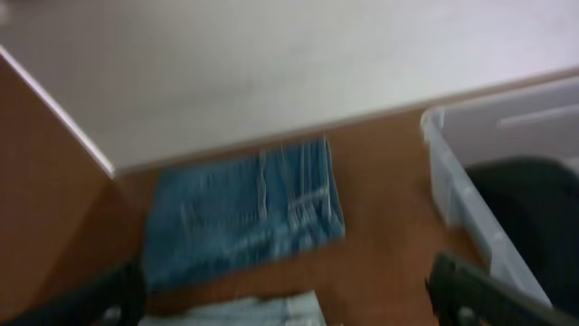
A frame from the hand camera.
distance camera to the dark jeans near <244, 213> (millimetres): 441
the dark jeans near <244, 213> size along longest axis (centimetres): 30.8
